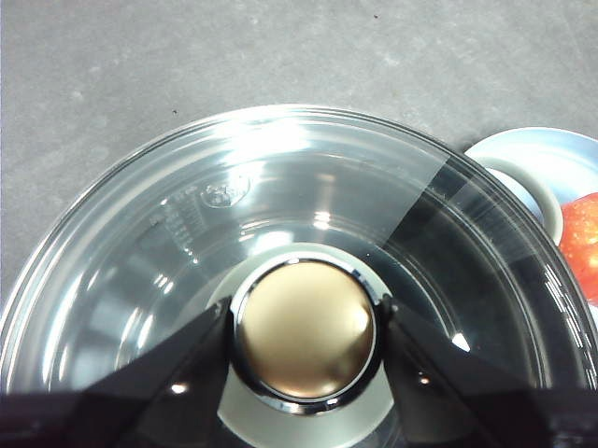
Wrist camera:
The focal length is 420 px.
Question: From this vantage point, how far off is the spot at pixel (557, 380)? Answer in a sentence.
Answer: From the viewpoint of this photo, the spot at pixel (557, 380) is 183 mm away.

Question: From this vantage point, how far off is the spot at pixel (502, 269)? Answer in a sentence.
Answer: From the viewpoint of this photo, the spot at pixel (502, 269) is 208 mm away.

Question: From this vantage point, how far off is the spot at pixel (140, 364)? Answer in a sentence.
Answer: From the viewpoint of this photo, the spot at pixel (140, 364) is 82 mm away.

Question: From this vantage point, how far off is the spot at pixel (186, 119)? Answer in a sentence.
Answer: From the viewpoint of this photo, the spot at pixel (186, 119) is 383 mm away.

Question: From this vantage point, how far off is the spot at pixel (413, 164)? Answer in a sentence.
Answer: From the viewpoint of this photo, the spot at pixel (413, 164) is 222 mm away.

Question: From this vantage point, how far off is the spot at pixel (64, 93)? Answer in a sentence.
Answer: From the viewpoint of this photo, the spot at pixel (64, 93) is 388 mm away.

